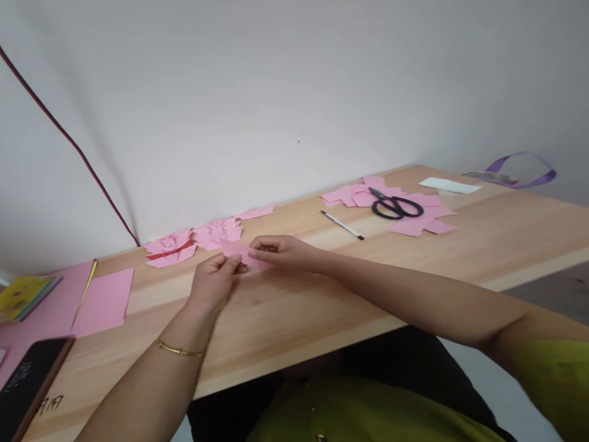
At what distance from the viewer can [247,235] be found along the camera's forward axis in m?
0.450

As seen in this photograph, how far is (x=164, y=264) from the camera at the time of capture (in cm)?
38.4

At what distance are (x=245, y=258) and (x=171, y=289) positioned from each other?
0.186 metres

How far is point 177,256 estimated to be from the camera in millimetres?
392

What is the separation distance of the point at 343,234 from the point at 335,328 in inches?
8.98

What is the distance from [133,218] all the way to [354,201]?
1.787 ft

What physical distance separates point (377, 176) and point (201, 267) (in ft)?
1.907

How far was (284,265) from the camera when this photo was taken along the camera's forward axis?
0.321m

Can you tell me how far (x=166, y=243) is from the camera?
1.371 ft

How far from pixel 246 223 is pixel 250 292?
0.228 meters

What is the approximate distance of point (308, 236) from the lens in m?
0.448

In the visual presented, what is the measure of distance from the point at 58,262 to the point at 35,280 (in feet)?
0.209

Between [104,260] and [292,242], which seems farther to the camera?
[104,260]

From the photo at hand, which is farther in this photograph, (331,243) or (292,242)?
(331,243)

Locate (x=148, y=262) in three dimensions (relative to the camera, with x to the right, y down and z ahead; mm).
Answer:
(-338, 133, 385)

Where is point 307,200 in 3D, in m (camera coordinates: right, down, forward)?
(0.030, -0.071, 0.557)

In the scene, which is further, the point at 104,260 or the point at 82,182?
the point at 104,260

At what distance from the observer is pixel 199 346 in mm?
237

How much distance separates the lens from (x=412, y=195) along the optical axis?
554mm

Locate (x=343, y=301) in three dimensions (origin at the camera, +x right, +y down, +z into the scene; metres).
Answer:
(0.071, 0.165, 0.336)

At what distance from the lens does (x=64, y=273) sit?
0.358 meters
